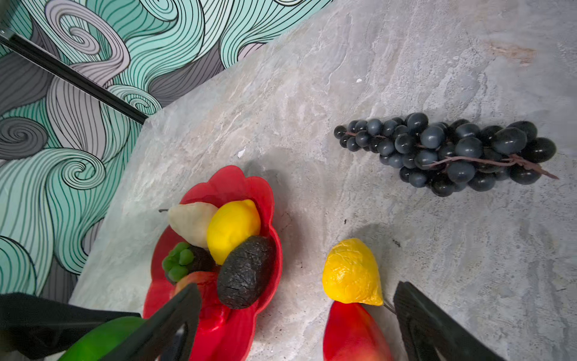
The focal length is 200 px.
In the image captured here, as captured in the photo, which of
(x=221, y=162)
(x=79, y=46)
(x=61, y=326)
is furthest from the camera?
(x=79, y=46)

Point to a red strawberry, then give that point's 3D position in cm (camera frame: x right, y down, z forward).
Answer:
(352, 334), at (4.6, 12.1, 16.8)

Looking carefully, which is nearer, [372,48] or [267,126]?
[372,48]

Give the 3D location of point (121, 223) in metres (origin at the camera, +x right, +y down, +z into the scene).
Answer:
(-0.482, 0.119, 0.555)

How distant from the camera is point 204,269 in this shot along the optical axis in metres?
0.302

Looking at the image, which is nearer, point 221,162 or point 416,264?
point 416,264

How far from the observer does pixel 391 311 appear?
0.194 metres

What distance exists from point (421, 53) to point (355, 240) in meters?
0.266

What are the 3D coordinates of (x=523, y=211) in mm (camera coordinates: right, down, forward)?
(196, 27, 175)

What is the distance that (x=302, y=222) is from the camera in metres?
0.277

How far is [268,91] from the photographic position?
440 mm

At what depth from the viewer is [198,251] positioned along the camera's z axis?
30.4cm

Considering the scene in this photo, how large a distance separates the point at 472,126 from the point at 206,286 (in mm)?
317

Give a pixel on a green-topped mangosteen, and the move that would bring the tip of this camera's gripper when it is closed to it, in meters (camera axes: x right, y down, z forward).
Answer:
(179, 261), offset (-0.163, 0.059, 0.189)

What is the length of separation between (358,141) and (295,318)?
0.207 m

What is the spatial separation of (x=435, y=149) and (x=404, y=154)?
0.029 metres

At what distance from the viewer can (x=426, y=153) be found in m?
0.183

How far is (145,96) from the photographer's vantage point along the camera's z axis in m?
0.735

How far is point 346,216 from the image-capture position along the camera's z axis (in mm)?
250
